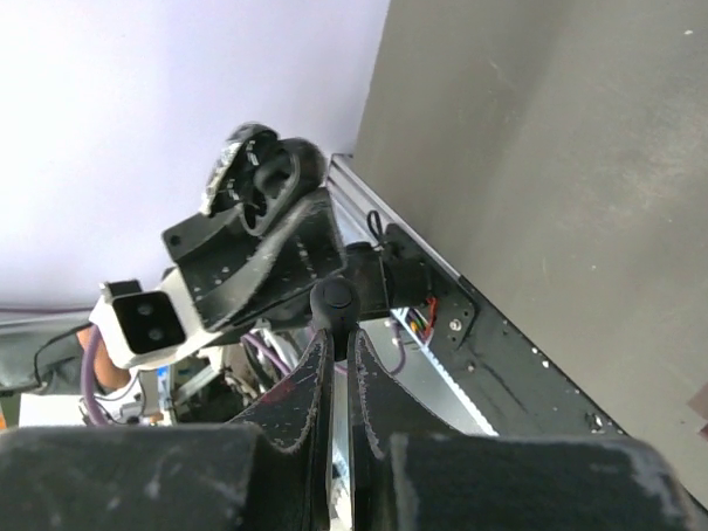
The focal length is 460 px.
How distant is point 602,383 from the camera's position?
398 millimetres

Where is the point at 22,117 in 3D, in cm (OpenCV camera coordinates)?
(-40.7, -18.2, 56.1)

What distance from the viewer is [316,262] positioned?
0.959 ft

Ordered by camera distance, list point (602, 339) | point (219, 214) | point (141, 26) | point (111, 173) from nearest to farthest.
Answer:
point (219, 214) < point (602, 339) < point (141, 26) < point (111, 173)

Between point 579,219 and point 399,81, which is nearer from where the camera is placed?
point 579,219

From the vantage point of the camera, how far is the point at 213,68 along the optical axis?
24.85 inches

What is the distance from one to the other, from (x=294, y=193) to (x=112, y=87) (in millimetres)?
499

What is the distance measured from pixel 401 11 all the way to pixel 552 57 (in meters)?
0.26

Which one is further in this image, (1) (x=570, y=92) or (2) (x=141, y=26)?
(2) (x=141, y=26)

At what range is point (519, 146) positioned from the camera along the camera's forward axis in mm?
459

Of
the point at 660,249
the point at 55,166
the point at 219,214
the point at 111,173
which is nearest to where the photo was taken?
the point at 219,214

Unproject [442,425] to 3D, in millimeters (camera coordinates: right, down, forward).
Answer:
(15, 27, 75)

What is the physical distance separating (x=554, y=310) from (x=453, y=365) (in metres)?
0.16

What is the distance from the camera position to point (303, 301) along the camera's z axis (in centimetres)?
38.6

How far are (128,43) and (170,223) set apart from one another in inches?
10.58

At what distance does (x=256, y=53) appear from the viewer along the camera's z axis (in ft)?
2.12

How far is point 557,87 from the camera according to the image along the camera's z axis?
417 mm

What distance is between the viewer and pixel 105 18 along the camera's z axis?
21.45 inches

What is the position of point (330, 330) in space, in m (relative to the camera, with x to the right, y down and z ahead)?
(-0.007, 0.019, 0.136)

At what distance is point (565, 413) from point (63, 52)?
26.85 inches

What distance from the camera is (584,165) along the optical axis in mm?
400

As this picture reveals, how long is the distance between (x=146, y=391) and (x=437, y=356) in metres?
0.59
